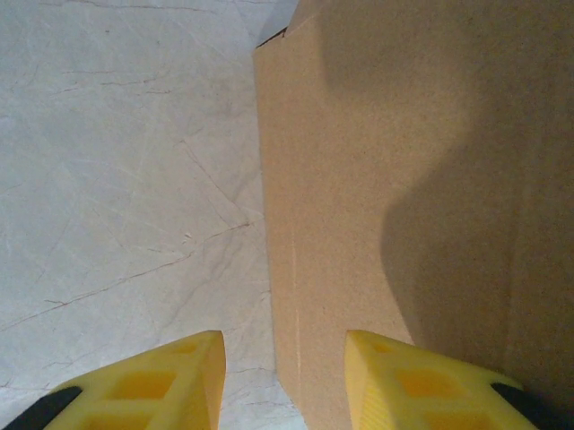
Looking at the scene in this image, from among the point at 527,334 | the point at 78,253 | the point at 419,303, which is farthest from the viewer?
the point at 78,253

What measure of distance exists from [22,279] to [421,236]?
0.157 metres

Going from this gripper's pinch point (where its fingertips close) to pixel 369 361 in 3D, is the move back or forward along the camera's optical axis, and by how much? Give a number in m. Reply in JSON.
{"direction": "back", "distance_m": 0.021}

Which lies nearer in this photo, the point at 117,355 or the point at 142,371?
the point at 142,371

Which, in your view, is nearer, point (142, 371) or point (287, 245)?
point (142, 371)

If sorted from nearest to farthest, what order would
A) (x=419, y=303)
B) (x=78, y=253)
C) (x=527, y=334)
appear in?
1. (x=527, y=334)
2. (x=419, y=303)
3. (x=78, y=253)

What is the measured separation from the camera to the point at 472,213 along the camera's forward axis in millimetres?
71

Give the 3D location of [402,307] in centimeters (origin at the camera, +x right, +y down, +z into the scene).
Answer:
(3.2, 2.5, 9.5)

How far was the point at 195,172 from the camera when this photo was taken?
180 millimetres

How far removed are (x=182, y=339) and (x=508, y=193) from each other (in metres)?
0.076

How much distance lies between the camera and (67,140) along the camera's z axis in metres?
0.147

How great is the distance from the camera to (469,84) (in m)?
0.067

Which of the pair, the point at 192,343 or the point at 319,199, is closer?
the point at 192,343

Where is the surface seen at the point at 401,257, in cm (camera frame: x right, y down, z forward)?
(3.2, 1.1, 9.3)

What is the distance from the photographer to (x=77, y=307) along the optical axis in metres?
0.159

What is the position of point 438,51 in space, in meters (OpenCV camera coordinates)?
(0.033, -0.035, 0.073)

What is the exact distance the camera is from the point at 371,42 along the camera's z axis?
0.307 ft

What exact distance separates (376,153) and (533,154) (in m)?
0.043

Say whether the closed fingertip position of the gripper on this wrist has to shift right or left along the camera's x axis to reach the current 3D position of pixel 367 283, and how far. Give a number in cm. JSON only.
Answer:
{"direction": "right", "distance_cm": 2.6}

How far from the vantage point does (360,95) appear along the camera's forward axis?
0.101 metres

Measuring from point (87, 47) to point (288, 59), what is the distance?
0.084 m

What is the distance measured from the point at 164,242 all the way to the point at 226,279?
4.2 centimetres

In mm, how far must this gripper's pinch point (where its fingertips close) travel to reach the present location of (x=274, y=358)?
147

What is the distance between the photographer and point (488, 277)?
0.069 meters

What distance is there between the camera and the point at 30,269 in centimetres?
14.7

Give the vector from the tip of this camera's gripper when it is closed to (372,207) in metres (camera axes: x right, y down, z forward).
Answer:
(0.025, -0.038, 0.009)
